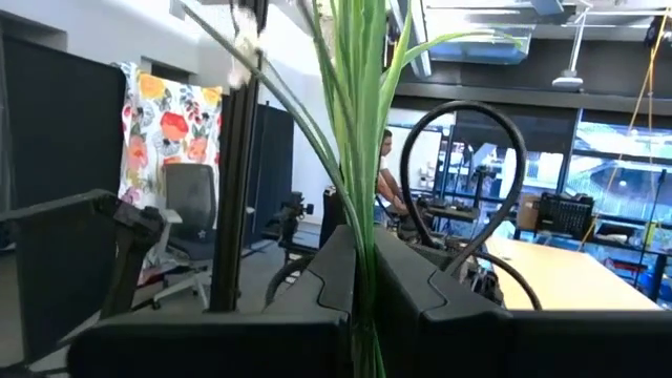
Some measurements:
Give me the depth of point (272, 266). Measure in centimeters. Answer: 375.7 cm
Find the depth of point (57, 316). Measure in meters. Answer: 2.089 m
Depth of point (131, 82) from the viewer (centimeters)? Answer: 247.9 cm
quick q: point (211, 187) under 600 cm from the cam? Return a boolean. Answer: true
